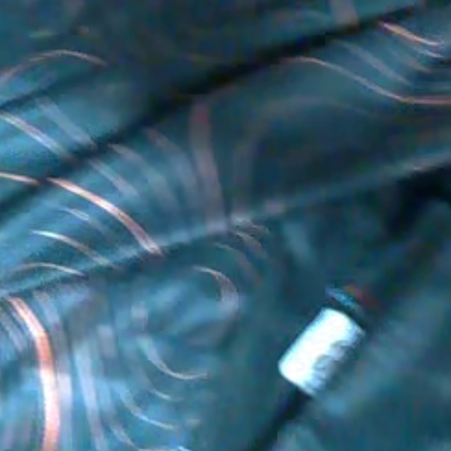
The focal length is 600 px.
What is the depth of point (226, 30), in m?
0.277
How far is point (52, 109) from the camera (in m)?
0.272
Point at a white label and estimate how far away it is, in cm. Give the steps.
Location: (311, 361)
Opposite edges: (292, 384), (348, 317)
Span in the image = √((348 − 292)² + (384 − 317)²) = 87 px
Real span ≈ 3.8 cm
Depth = focal length × real span / span in the image = 600 × 3.8 / 87 = 26.2 cm
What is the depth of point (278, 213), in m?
0.267
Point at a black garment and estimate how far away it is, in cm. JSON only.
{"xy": [248, 109], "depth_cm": 27.0}
